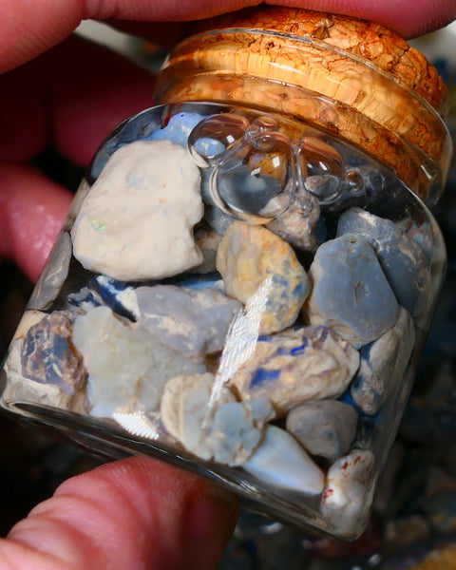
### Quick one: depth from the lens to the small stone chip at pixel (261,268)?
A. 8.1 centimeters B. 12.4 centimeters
A

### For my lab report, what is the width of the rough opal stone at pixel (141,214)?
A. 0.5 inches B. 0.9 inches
A

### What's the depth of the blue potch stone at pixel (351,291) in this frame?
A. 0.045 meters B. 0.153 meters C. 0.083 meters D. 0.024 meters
C

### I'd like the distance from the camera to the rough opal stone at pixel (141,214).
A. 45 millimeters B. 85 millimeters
B

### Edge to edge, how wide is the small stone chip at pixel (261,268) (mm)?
7 millimeters

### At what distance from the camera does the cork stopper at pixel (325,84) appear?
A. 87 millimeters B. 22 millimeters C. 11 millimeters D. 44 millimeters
A

